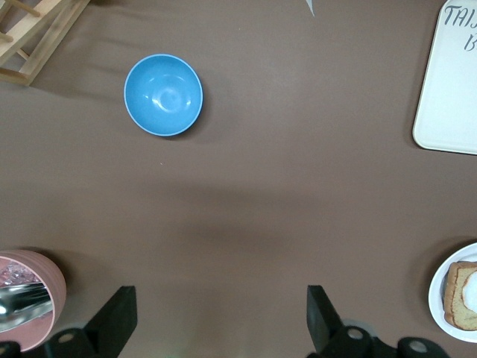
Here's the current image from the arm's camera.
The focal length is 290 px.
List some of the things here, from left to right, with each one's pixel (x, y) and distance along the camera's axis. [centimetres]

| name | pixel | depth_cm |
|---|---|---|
| silver metal utensil | [19, 304] | 57.8 |
| pink cup | [30, 335] | 57.6 |
| wooden rack | [62, 14] | 50.6 |
| blue bowl | [163, 94] | 53.2 |
| white plate | [435, 279] | 57.5 |
| white rectangular tray | [446, 119] | 53.6 |
| bread slice | [457, 315] | 57.2 |

